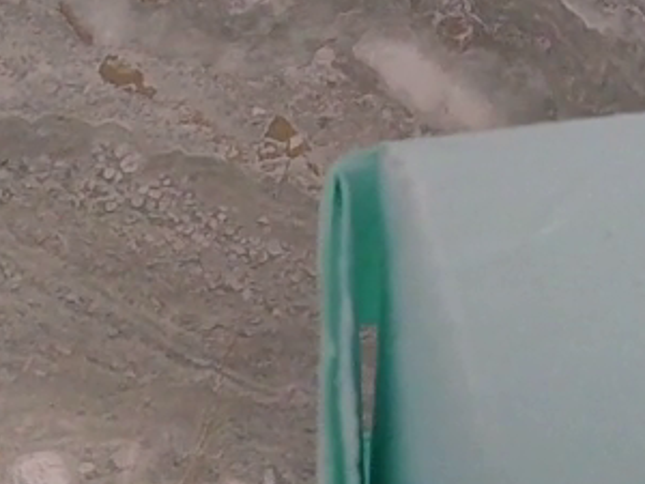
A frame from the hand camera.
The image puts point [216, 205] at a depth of 178mm.
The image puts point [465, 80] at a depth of 190mm.
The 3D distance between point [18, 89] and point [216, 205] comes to 45mm.
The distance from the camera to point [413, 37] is 190mm.
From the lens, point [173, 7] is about 184mm away.
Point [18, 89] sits 177mm from the camera.
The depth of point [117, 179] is 177mm.
